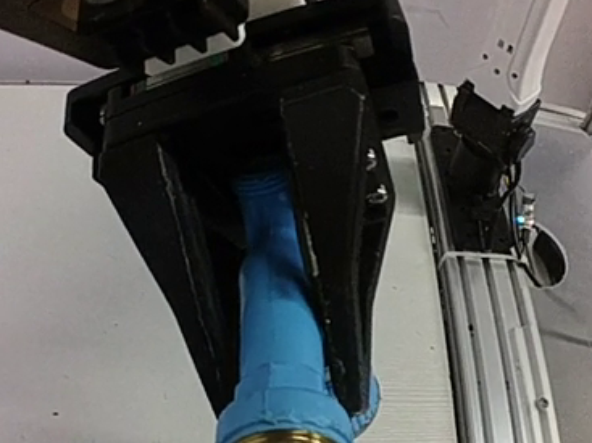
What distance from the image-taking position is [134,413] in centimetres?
42.4

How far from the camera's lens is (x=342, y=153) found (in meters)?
0.124

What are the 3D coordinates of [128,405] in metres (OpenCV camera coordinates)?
(-0.141, 0.152, 0.428)

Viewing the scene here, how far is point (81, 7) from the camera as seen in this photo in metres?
0.081

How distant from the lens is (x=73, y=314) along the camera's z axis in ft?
1.566

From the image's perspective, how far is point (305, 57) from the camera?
5.16 inches

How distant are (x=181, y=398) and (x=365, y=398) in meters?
0.351

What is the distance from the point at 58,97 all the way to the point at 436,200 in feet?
1.659

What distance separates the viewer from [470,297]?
53.0 centimetres

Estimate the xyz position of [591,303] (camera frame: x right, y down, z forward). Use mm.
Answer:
(329, 86, 546)

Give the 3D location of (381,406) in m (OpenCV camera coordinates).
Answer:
(0.075, 0.160, 0.453)

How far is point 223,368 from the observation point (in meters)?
0.127

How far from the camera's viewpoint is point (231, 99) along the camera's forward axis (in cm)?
13.2

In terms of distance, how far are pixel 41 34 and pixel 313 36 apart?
73mm

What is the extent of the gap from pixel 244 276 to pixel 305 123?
0.137 feet

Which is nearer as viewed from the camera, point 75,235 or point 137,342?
point 137,342

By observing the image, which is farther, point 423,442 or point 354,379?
point 423,442

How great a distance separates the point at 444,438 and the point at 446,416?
22 mm

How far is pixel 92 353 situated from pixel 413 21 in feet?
1.785

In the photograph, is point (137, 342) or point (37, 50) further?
point (37, 50)

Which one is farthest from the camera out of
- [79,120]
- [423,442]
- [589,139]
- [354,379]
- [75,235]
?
[589,139]

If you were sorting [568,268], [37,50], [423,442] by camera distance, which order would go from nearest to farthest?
[423,442], [568,268], [37,50]

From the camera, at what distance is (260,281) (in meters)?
0.132
